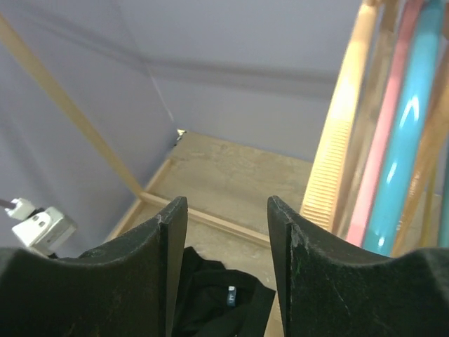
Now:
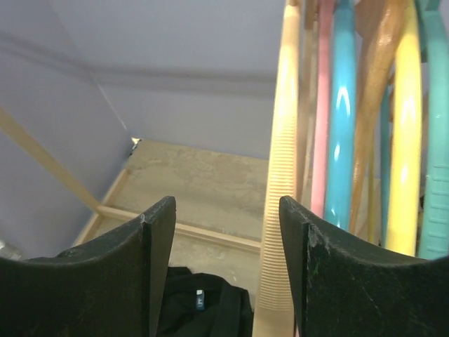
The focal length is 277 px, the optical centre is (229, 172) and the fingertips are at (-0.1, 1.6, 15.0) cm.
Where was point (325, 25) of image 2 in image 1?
[406, 26]
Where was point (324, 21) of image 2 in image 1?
[407, 21]
